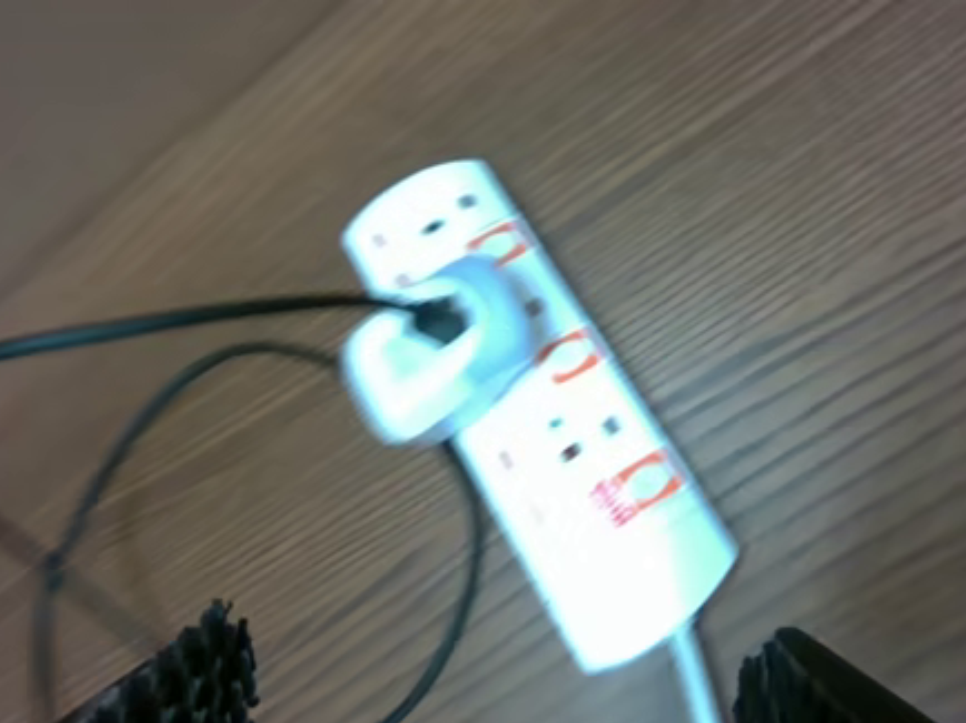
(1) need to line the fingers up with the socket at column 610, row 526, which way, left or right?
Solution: Right.
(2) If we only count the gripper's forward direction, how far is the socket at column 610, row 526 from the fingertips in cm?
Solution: 14.5 cm.
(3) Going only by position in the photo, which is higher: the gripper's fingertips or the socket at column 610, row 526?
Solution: The socket at column 610, row 526.
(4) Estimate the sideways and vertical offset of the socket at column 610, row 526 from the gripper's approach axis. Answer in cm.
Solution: 3.2 cm to the right and 7.9 cm down.
